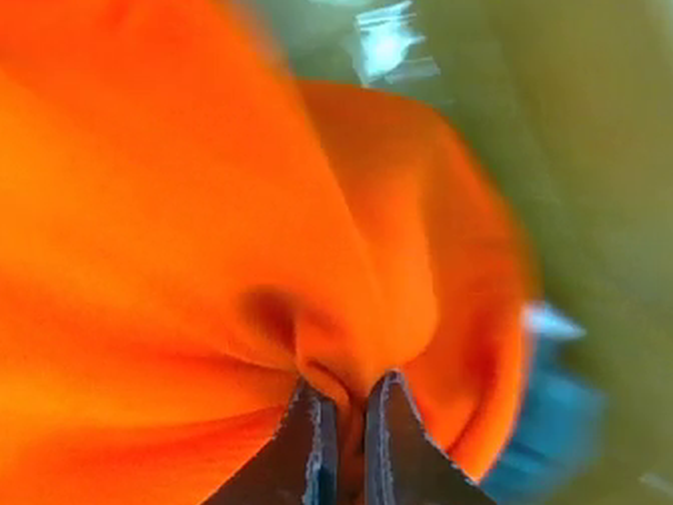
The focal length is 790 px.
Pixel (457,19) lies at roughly 25 cm from the camera.
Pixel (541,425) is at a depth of 25 cm.
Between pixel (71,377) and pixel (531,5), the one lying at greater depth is pixel (531,5).
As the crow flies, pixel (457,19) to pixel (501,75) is 2 cm.
